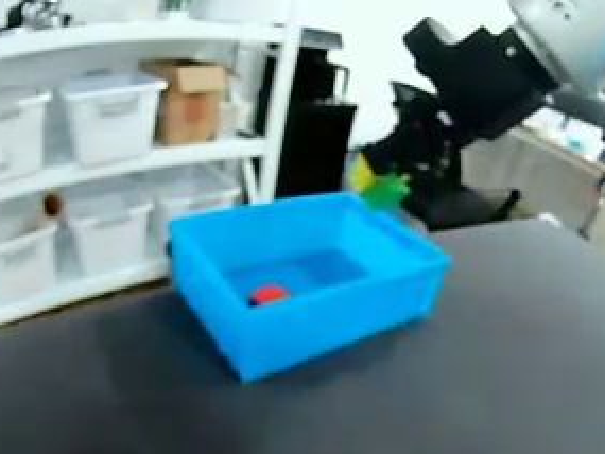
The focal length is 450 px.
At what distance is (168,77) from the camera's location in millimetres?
1345

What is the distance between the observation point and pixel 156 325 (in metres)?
0.39

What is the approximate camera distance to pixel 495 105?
0.29m

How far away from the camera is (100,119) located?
1.19 m

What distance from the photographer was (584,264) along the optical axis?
0.67 m

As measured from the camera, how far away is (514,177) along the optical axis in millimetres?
2889

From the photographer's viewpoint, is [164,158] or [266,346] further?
[164,158]

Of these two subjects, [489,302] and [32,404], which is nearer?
[32,404]

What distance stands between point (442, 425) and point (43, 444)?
0.31 metres

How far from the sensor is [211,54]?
1.78 meters

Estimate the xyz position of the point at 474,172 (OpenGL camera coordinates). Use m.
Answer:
(1.201, 0.424, -3.042)

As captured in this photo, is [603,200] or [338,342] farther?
[603,200]

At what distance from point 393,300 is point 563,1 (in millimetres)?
293

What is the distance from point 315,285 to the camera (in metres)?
0.48

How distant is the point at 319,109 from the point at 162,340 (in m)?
1.52

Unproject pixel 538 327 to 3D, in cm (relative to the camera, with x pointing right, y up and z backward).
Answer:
(27.4, -11.1, -46.2)

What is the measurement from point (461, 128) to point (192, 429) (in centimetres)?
29.3
